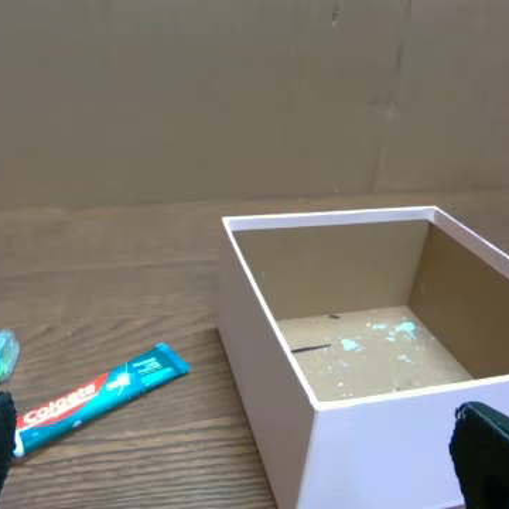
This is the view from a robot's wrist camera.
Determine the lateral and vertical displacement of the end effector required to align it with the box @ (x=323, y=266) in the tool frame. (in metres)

right 0.077 m, down 0.106 m

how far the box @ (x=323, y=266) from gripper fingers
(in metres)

0.304 m

